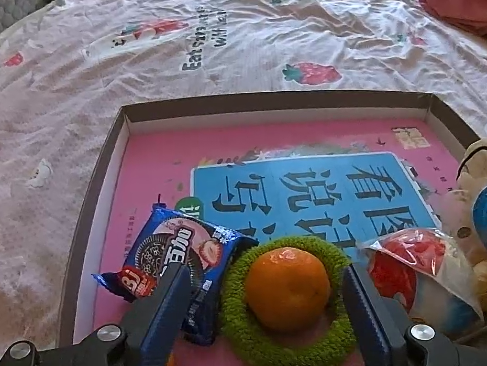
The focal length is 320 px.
### To swap the places of the cookie packet at x=170, y=236 and the orange at x=287, y=283, which way in the image must the cookie packet at x=170, y=236 move, right or left?
Right

### If you had to point to where the cookie packet at x=170, y=236 is, would you point left or right of centre?
Left

